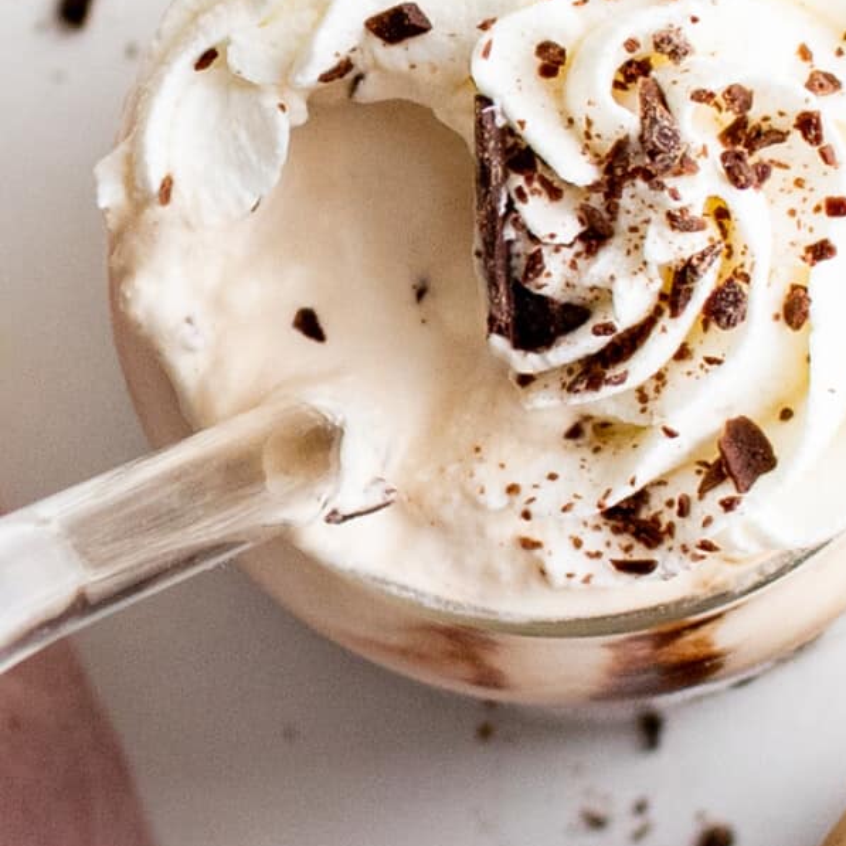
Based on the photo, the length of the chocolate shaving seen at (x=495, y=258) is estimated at 21 mm.
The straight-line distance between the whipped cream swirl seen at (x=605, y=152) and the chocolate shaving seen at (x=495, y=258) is 13 mm.
